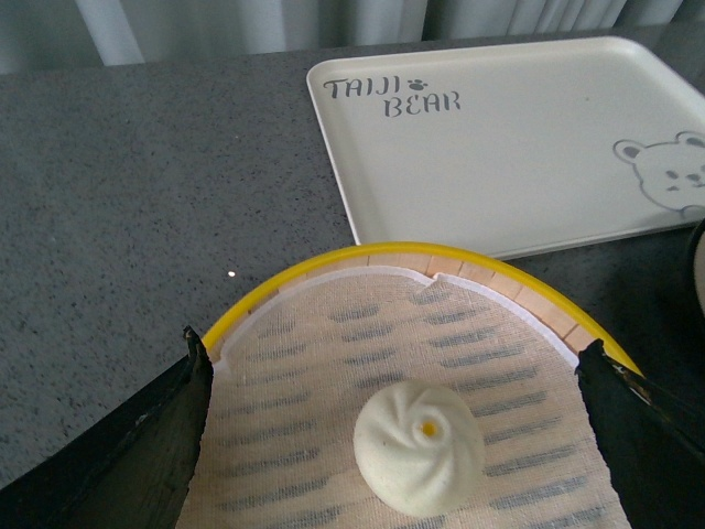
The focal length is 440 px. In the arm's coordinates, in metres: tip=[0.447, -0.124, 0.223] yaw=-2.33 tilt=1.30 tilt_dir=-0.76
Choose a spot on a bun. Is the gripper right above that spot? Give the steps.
Bun: pixel (419, 446)
Spot straight below the gripper: (360, 517)
Offset right in the image: about 0.022 m
Offset up in the image: about 0.016 m
Image right, in the arm's axes = (cos(yaw), sin(yaw)) = (cos(-2.33), sin(-2.33)) = (-0.688, -0.725)
Image up, in the arm's axes = (-sin(yaw), cos(yaw)) = (0.725, -0.688)
Move = offset right * image right + offset up * image up = 0.022 * (-0.688, -0.725) + 0.016 * (0.725, -0.688) = (-0.004, -0.027) m
Goal = tip + move = (0.447, -0.124) + (-0.004, -0.027) = (0.443, -0.151) m
Distance to move = sqrt((-0.004)^2 + (-0.027)^2) = 0.027 m
Lined up (within 0.02 m)? 0.027 >= 0.02, so no
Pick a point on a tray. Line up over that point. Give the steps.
Tray: pixel (496, 144)
Spot straight below the gripper: (360, 517)
Offset right in the image: about 0.125 m
Offset up in the image: about 0.302 m
Image right, in the arm's axes = (cos(yaw), sin(yaw)) = (cos(-2.33), sin(-2.33)) = (-0.688, -0.725)
Image up, in the arm's axes = (-sin(yaw), cos(yaw)) = (0.725, -0.688)
Move = offset right * image right + offset up * image up = 0.125 * (-0.688, -0.725) + 0.302 * (0.725, -0.688) = (0.133, -0.298) m
Goal = tip + move = (0.447, -0.124) + (0.133, -0.298) = (0.580, -0.422) m
Distance to move = sqrt(0.133^2 + (-0.298)^2) = 0.326 m
Already lined up (within 0.02 m)? 0.326 >= 0.02, so no
